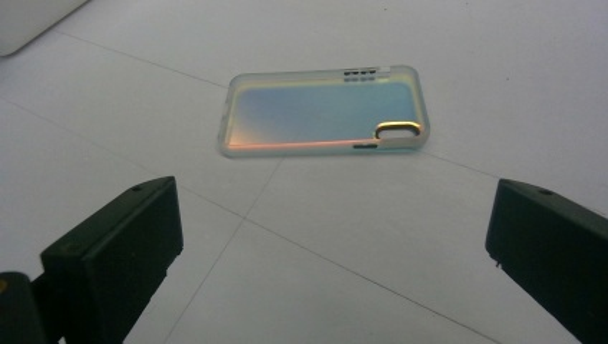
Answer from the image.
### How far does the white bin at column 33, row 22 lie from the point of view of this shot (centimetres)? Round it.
Maybe 33 cm.

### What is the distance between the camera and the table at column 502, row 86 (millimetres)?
Roughly 233 mm.

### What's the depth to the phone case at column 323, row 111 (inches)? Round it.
Roughly 9 in.

